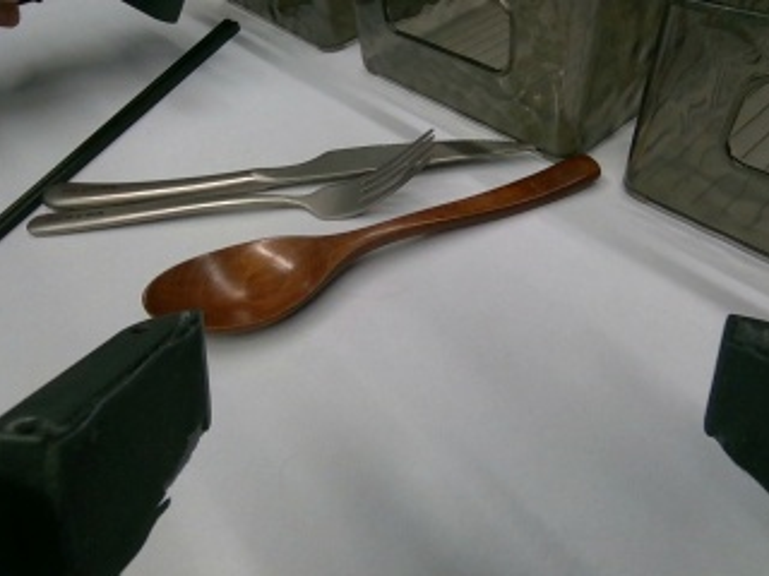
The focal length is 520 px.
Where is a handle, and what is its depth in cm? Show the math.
Location: (539, 188)
Endpoints: (351, 250), (597, 167)
Span in pixels = sqrt((597 - 351)^2 + (250 - 167)^2) = 260 px
Actual span: about 10.7 cm
Distance from the camera = focal length * actual span / span in pixels = 520 * 10.7 / 260 = 21.4 cm
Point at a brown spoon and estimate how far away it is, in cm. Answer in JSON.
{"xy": [253, 282], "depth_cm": 19.0}
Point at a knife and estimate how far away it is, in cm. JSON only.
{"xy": [344, 162], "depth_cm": 24.0}
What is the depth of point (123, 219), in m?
0.234
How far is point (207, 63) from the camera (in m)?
0.338
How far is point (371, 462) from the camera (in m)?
0.151
